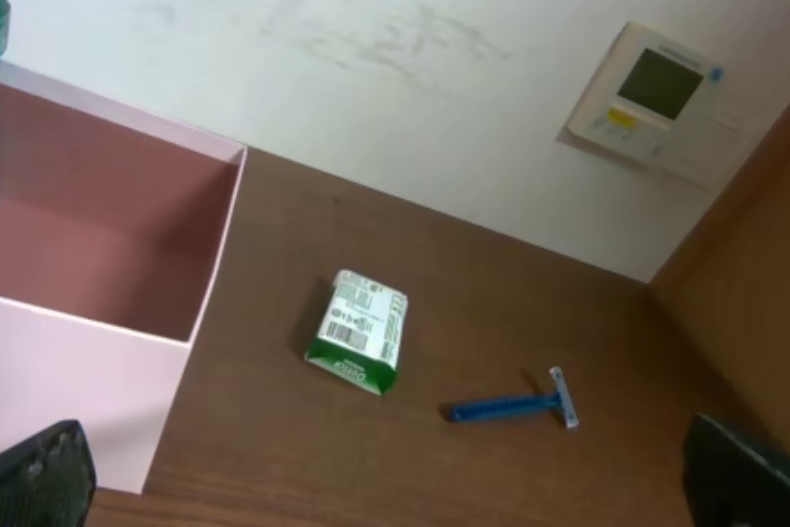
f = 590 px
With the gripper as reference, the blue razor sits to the right.
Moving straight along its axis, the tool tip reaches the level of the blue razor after 25.7 cm.
